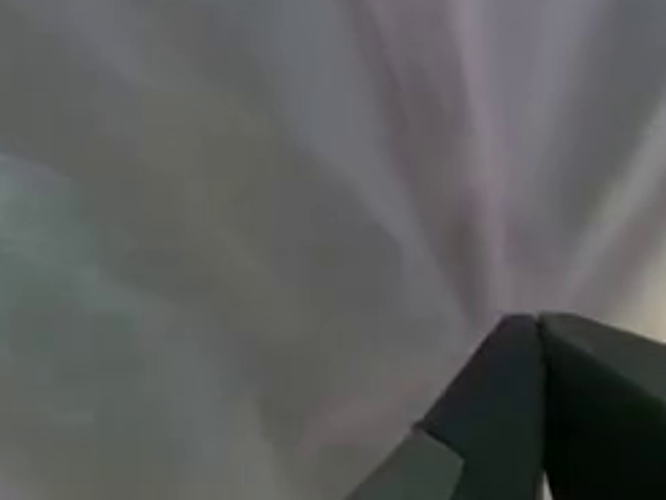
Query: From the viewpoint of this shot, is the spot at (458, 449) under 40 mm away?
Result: nope
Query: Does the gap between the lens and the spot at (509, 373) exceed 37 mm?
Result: yep
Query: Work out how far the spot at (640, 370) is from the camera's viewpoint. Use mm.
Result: approximately 74 mm
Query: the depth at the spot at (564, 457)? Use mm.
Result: approximately 82 mm
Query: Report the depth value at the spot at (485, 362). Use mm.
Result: approximately 89 mm
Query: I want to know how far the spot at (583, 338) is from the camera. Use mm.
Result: approximately 87 mm
